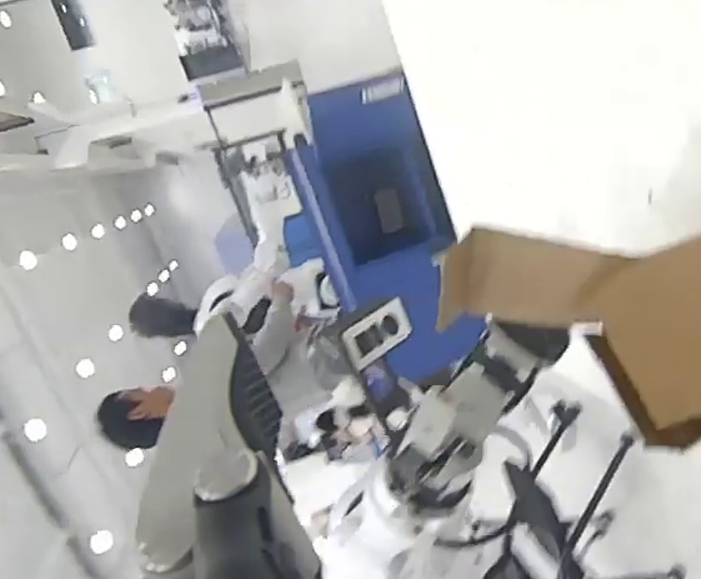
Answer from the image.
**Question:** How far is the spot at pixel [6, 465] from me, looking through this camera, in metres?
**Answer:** approximately 5.182 metres

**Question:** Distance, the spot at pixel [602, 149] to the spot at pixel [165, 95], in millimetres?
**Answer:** approximately 6589 millimetres

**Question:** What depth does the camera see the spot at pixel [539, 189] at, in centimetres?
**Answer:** approximately 51.0 centimetres

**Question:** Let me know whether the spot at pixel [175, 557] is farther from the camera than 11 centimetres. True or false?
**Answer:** false

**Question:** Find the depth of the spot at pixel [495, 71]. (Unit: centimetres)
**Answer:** approximately 51.9 centimetres

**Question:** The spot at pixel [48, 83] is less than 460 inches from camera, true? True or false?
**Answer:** true

